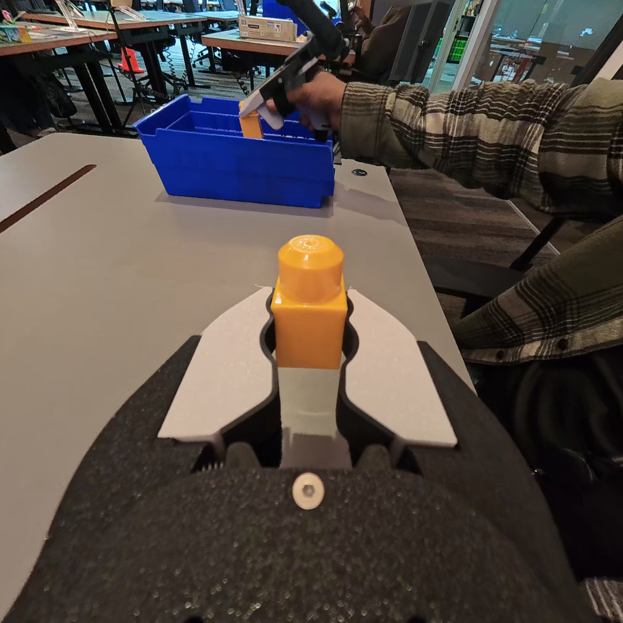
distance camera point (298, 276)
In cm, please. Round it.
Looks like 10 centimeters.

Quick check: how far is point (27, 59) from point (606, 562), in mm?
Around 2840 millimeters, point to point.

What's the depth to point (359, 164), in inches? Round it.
Its depth is about 24 inches.

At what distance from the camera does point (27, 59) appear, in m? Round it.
That's 1.53 meters.

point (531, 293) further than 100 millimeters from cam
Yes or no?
Yes

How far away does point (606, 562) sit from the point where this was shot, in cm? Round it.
About 19 centimeters.

